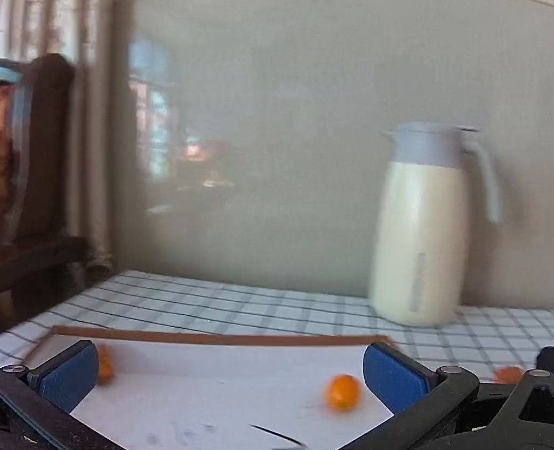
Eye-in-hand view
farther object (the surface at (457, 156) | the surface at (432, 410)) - the surface at (457, 156)
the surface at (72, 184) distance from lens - 26.5 inches
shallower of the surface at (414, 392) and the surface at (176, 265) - the surface at (414, 392)
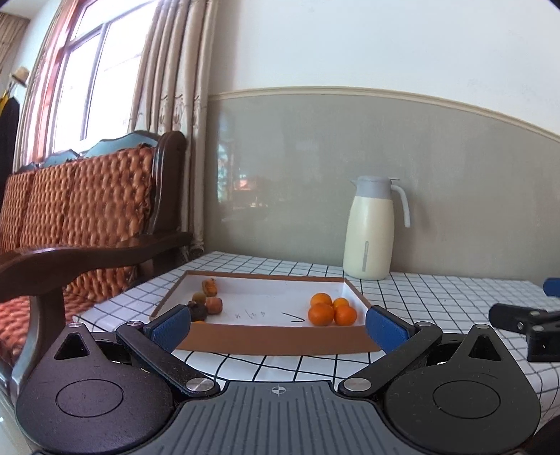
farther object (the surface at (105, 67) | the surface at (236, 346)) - the surface at (105, 67)
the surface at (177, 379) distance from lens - 2.3 inches
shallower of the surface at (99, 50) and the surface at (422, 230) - the surface at (422, 230)
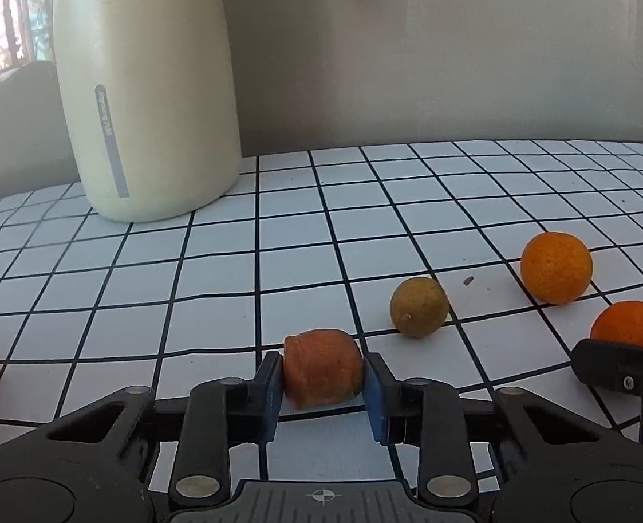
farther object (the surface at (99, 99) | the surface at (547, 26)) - the surface at (547, 26)
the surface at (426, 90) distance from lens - 15.7 inches
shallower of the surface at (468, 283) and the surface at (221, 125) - the surface at (468, 283)
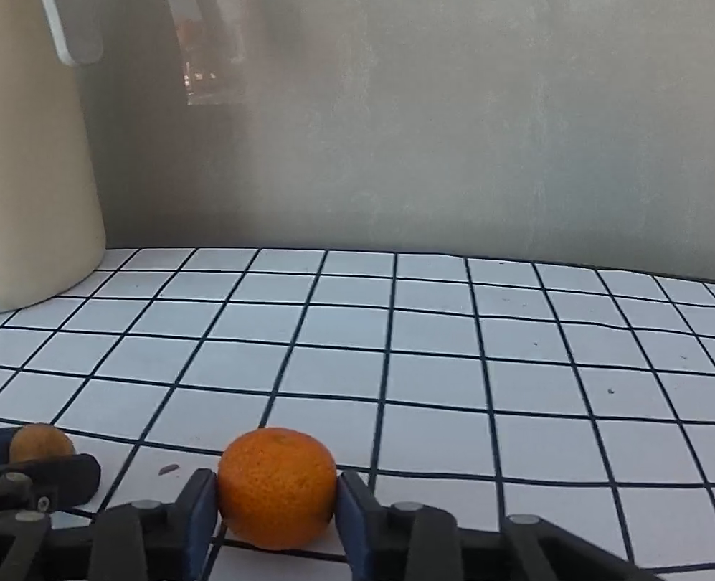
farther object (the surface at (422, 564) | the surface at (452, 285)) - the surface at (452, 285)
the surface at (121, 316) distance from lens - 11.4 inches
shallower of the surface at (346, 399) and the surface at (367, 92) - the surface at (346, 399)
